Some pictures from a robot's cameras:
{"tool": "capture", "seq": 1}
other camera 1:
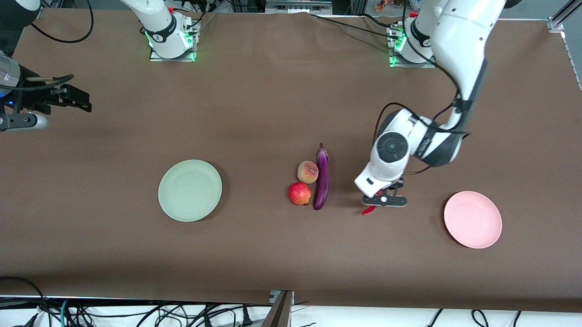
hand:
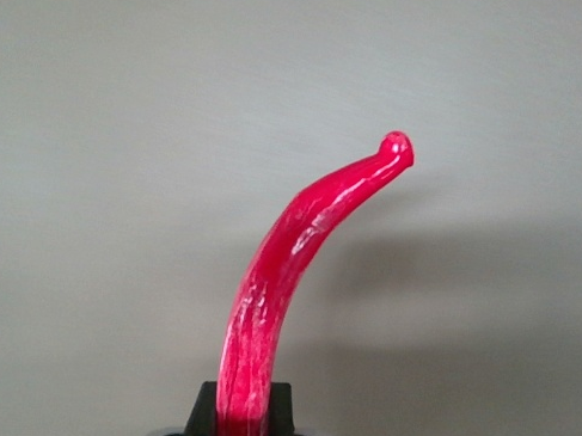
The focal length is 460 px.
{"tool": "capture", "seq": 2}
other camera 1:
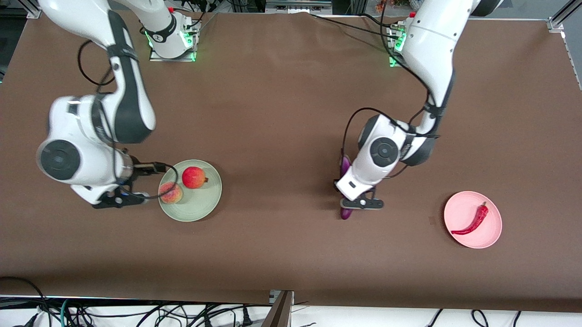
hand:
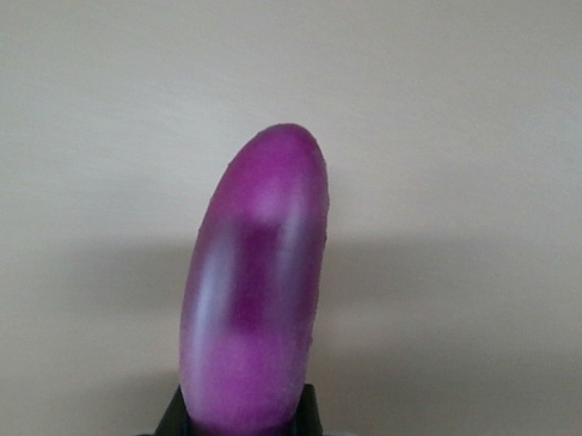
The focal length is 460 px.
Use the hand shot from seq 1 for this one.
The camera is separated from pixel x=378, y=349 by 232 millimetres.
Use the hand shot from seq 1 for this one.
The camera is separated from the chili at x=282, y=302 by 132 millimetres.
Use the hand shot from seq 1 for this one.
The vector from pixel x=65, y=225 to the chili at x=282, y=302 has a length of 179 millimetres.
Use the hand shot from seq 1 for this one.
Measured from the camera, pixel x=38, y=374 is 265 millimetres away.
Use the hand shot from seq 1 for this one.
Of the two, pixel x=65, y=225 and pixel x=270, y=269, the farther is pixel x=65, y=225.
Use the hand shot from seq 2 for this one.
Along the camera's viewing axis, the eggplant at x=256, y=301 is 114 millimetres out.
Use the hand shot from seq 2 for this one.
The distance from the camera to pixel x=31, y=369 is 196 millimetres.
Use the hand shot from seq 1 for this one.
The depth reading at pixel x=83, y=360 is 260 millimetres.
